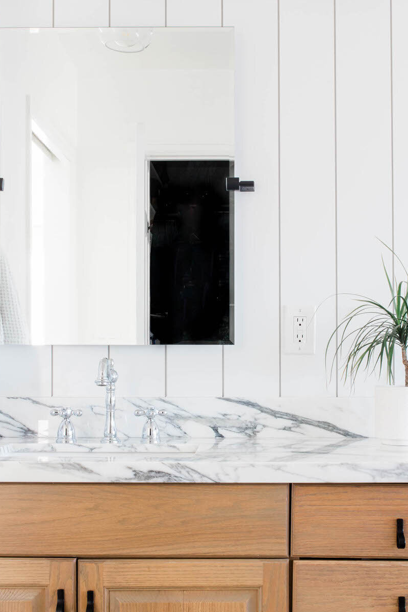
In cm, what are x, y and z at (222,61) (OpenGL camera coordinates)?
(5, 63, -170)

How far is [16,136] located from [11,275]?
1.20ft

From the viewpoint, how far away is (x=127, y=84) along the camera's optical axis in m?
1.72

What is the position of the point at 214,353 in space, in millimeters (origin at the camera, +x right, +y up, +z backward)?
(29, -125, -1690)

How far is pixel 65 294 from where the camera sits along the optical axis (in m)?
1.71

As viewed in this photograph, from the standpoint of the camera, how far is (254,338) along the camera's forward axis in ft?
5.54

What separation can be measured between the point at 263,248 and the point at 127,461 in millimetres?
741

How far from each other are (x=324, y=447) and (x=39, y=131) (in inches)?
43.0

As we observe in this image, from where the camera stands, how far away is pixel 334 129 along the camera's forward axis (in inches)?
67.0

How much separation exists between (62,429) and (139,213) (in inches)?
23.1

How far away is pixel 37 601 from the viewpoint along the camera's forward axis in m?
1.20

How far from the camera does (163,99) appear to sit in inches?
67.0

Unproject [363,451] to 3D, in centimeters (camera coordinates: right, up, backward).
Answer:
(34, -31, -133)

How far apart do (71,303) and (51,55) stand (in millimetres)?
654

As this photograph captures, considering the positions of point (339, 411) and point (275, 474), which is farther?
point (339, 411)

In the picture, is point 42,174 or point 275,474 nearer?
point 275,474

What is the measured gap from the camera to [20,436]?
5.49 ft

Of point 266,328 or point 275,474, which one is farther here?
point 266,328

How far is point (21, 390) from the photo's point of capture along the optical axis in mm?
1708

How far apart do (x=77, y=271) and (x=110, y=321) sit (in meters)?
0.16

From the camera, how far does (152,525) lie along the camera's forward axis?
3.90 ft
